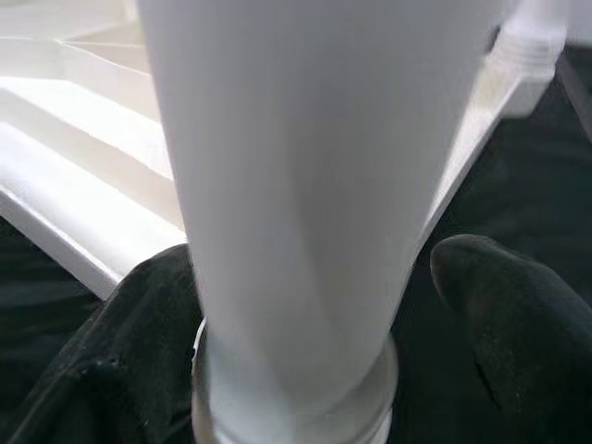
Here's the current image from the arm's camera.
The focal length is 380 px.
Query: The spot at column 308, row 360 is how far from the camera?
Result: approximately 0.064 metres
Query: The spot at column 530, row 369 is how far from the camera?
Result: approximately 0.063 metres
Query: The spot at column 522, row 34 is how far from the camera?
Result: approximately 0.241 metres
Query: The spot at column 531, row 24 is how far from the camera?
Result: approximately 0.238 metres
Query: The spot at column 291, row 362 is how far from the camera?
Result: approximately 0.064 metres
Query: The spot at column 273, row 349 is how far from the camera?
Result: approximately 0.063 metres
